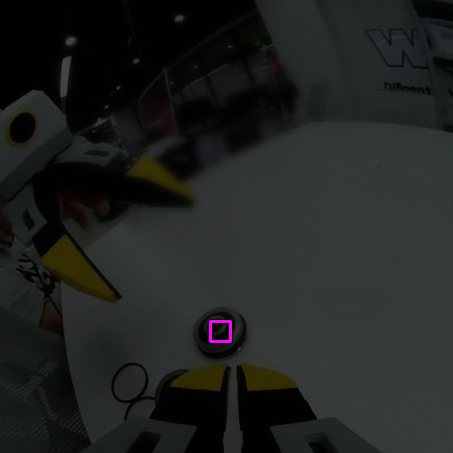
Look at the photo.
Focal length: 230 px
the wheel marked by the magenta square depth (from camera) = 169 mm
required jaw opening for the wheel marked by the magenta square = 44 mm
